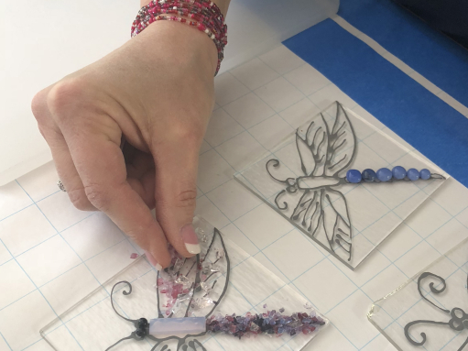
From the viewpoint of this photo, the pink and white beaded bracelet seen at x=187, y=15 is 49.3 centimetres away.
